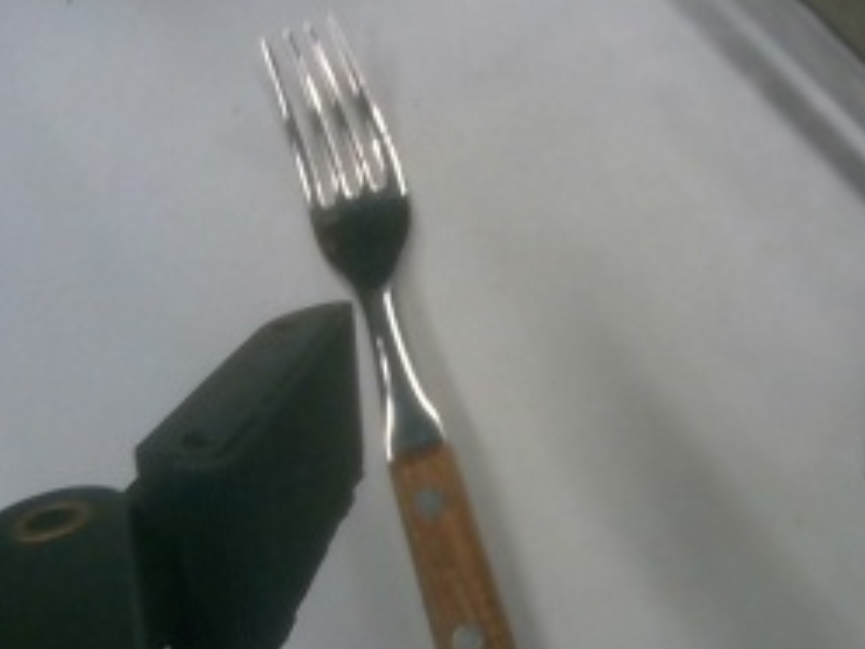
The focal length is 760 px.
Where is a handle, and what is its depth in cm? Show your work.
Position in the image: (472, 643)
Edge pixels: (424, 595), (491, 576)
Size in the image = sqrt((491 - 424)**2 + (595 - 576)**2) = 70 px
True size ~ 1.4 cm
Distance from the camera = focal length * true size / size in the image = 760 * 1.4 / 70 = 15.2 cm
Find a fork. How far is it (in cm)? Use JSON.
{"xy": [354, 190], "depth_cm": 18.5}
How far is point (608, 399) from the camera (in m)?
0.167
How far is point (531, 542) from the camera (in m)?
0.160
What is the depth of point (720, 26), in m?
0.189
